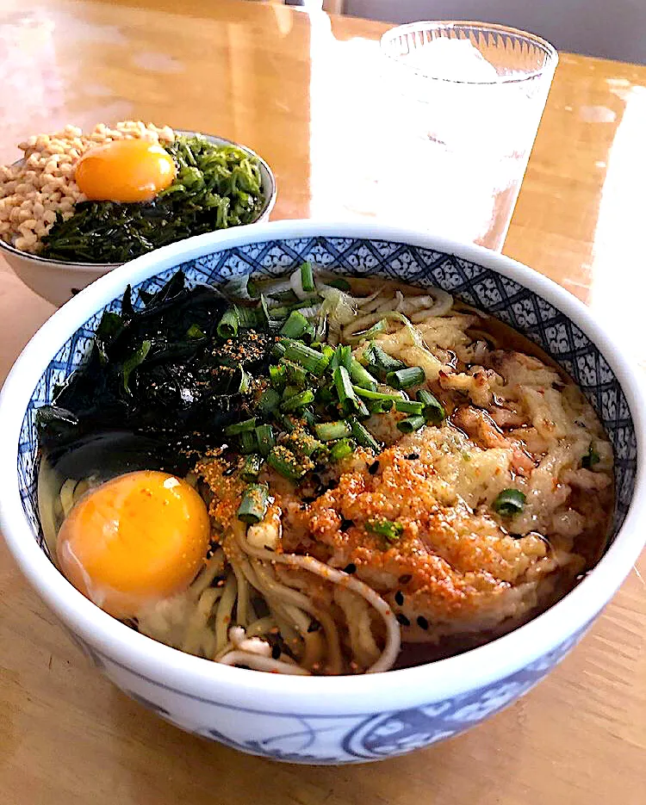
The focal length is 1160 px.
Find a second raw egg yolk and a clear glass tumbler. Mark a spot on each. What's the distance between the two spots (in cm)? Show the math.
Second raw egg yolk: at (133, 541), depth: about 32.3 cm
Clear glass tumbler: at (462, 125), depth: about 47.9 cm
Gap across the image: about 18.8 cm
Depth gap = 47.9 - 32.3 = 15.6 cm
Distance = sqrt(gap across the image^2 + depth gap^2) = sqrt(18.8^2 + 15.6^2) = 24.4 cm
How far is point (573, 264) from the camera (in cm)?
49.5
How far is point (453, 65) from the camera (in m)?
0.525
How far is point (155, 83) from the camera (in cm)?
65.3
